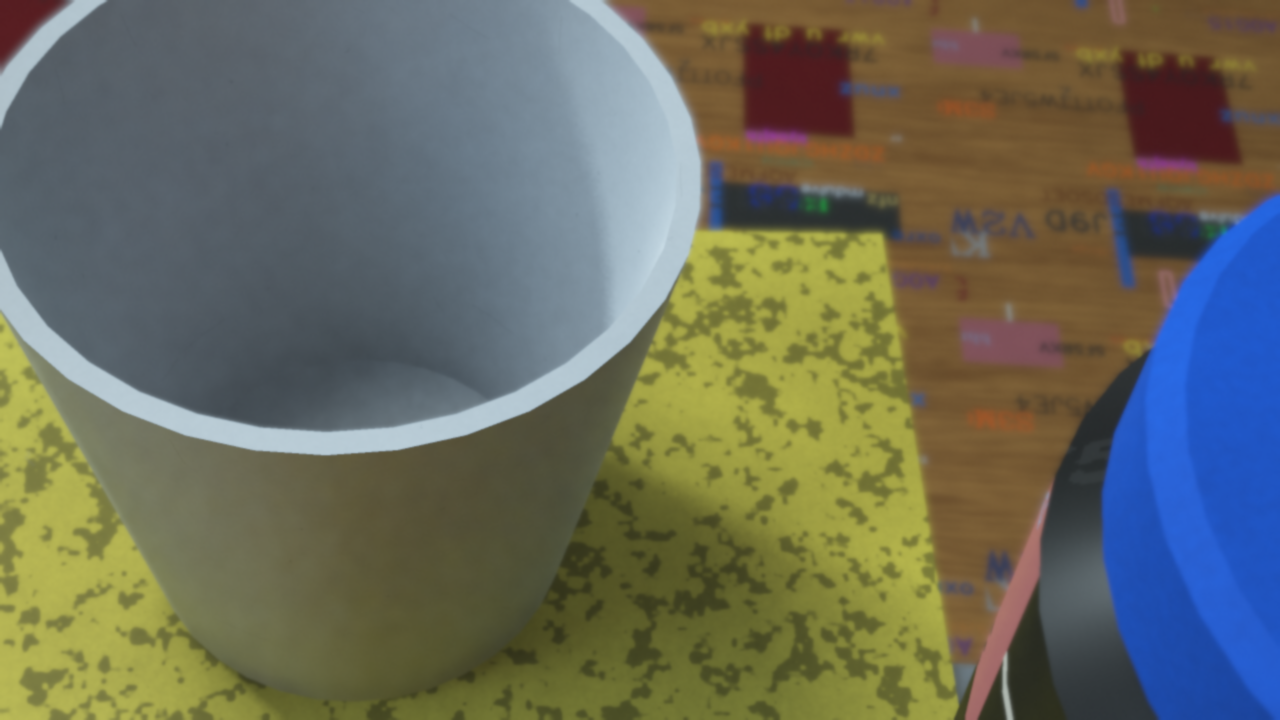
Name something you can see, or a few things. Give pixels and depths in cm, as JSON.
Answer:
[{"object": "cup", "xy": [343, 300], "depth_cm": 30.6}]

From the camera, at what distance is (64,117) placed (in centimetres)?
25.4

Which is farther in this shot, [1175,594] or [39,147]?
[39,147]

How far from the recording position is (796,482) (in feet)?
1.02

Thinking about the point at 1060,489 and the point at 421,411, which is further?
the point at 421,411

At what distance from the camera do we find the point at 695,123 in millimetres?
1352

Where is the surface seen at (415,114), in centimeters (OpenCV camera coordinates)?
(-3.2, -3.4, 28.3)

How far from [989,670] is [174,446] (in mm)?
99

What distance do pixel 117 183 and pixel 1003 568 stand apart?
93.5 cm

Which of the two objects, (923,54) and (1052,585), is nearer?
(1052,585)

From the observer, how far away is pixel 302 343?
1.014ft

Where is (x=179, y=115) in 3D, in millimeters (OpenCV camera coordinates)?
(-62, -33, 272)

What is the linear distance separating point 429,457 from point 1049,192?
1.16 metres

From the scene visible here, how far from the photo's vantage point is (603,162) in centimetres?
26.7

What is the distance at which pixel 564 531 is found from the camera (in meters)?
0.27

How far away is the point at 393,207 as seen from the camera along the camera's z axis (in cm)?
29.4

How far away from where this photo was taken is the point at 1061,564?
143 millimetres

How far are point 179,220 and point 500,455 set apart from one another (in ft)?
0.26
